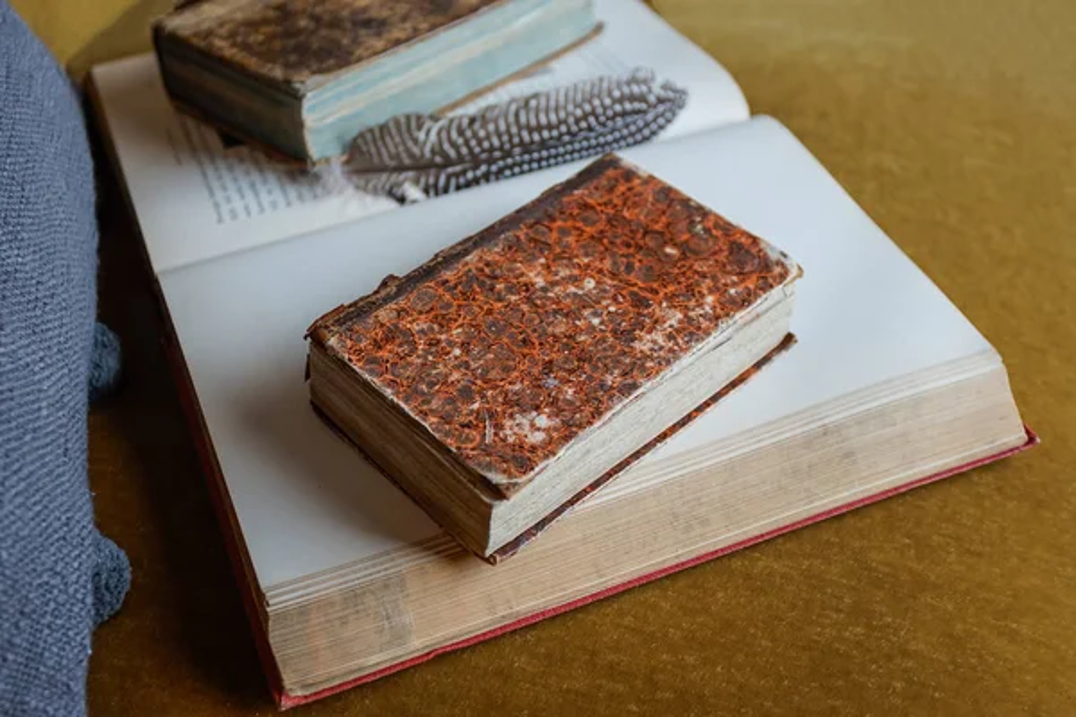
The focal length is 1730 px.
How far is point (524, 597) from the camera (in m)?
0.508
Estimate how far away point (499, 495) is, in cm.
46.8
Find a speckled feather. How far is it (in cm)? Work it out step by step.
Location: (511, 137)
Edge pixels: (347, 172), (684, 97)
Size in the image = √((684 − 347)² + (172 − 97)²) = 345 px
True size ≈ 12.5 cm
Distance from the camera = focal length × true size ÷ size in the image = 1730 × 12.5 ÷ 345 = 62.7 cm
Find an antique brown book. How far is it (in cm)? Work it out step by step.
Location: (549, 346)
Edge pixels: (352, 440), (768, 246)
Size in the image = √((768 − 352)² + (440 − 246)²) = 459 px
True size ≈ 13.4 cm
Distance from the camera = focal length × true size ÷ size in the image = 1730 × 13.4 ÷ 459 = 50.5 cm
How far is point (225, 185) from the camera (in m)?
0.616
